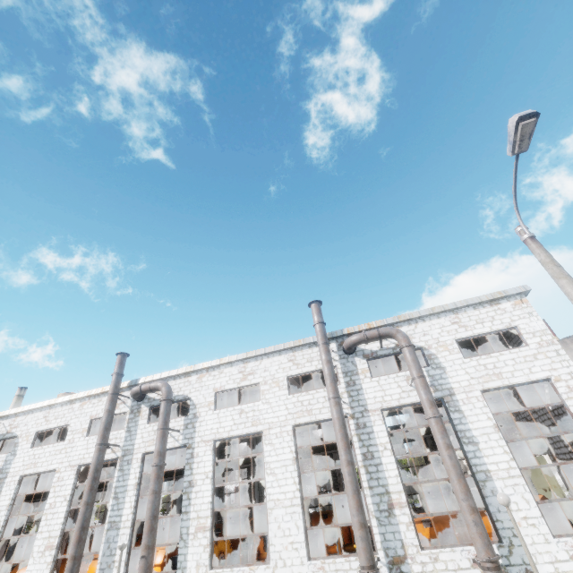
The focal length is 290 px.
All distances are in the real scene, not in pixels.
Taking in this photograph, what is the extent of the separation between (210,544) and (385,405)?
10.3 meters

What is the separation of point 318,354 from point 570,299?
1155 centimetres

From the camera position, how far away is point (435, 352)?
14.5 m

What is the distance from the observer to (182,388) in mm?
17828

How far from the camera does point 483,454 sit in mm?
11828

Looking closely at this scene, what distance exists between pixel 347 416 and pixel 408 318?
608cm

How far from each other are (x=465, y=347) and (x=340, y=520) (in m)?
16.7

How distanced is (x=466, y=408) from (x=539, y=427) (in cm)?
739

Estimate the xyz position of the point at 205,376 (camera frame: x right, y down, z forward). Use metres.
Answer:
(-5.02, 5.58, 17.77)

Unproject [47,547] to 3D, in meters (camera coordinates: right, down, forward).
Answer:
(-12.70, 13.83, 15.19)

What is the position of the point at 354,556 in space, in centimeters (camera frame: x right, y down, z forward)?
(274, 1081, 1148)

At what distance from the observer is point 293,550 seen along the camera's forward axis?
39.5 ft

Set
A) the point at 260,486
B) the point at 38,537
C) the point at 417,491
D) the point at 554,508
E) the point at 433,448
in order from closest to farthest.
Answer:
1. the point at 554,508
2. the point at 38,537
3. the point at 433,448
4. the point at 260,486
5. the point at 417,491

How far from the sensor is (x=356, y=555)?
11.5 metres

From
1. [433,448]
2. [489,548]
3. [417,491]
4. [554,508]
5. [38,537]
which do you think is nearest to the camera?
[489,548]

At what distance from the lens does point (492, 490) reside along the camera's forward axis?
11.2m

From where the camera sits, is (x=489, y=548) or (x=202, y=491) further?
(x=202, y=491)

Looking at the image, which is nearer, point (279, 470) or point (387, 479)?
point (387, 479)

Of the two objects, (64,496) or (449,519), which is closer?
(449,519)

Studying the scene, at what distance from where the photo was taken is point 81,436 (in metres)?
18.2

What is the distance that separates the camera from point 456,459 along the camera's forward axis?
11.1 m

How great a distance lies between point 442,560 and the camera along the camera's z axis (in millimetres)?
10594

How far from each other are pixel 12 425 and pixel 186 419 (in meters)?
14.4
